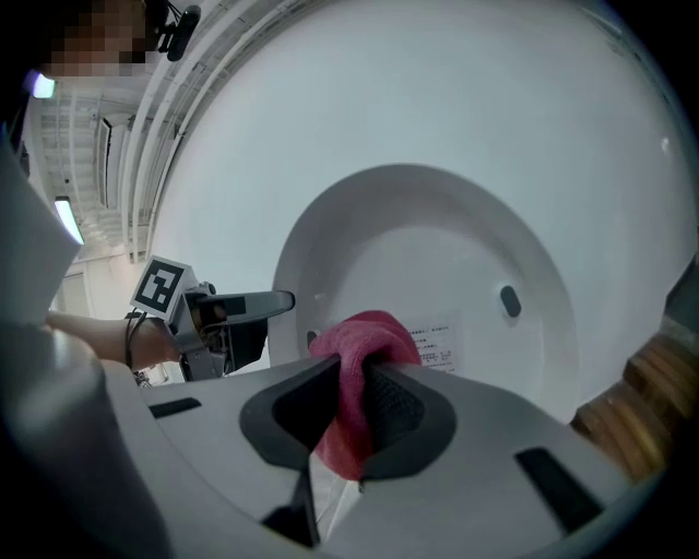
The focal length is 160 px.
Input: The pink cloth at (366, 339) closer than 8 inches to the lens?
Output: yes
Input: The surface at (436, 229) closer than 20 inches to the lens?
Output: yes
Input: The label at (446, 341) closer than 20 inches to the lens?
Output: yes
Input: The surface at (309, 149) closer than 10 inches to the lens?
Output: no
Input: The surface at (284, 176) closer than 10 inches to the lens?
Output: no
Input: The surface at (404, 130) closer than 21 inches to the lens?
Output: yes
